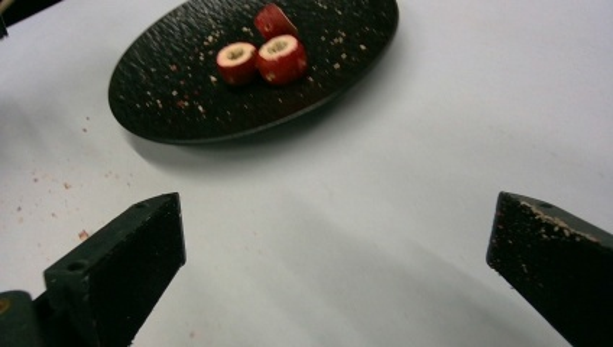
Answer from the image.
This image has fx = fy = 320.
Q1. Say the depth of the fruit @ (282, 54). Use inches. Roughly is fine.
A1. approximately 7 in

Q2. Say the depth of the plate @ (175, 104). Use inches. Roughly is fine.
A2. approximately 8 in

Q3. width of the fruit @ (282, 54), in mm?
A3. approximately 30 mm

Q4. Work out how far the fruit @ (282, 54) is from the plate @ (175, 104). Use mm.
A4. approximately 79 mm

